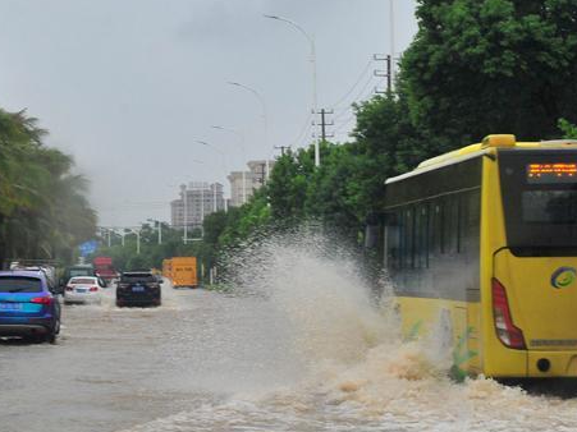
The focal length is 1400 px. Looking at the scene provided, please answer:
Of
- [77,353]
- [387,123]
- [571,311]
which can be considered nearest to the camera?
[571,311]

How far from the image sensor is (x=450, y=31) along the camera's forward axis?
116ft

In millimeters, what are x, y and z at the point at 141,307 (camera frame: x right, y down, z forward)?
(-6575, 4088, 62692)

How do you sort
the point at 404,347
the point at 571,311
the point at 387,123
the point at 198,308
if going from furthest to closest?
1. the point at 198,308
2. the point at 387,123
3. the point at 404,347
4. the point at 571,311

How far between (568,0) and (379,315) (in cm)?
1695

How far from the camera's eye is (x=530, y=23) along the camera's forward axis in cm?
3521

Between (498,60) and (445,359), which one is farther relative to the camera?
(498,60)

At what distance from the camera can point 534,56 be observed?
35.7 m

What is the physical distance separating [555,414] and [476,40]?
74.1ft

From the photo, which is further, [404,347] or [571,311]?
[404,347]

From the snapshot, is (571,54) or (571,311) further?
(571,54)

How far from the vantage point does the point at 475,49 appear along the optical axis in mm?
34818

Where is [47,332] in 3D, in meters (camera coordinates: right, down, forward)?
(-5.21, 2.54, 30.46)

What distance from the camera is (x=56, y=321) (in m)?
31.9

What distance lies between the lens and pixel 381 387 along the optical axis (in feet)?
54.3

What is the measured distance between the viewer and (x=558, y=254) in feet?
48.2

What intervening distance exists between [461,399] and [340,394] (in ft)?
7.68

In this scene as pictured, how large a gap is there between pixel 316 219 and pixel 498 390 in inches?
2106

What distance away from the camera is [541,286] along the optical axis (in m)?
14.6

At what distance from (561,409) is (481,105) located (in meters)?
23.5

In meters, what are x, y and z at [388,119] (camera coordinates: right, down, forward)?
(3.39, -3.28, 47.36)

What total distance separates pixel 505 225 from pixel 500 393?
1775 millimetres

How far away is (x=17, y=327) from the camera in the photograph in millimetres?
30328
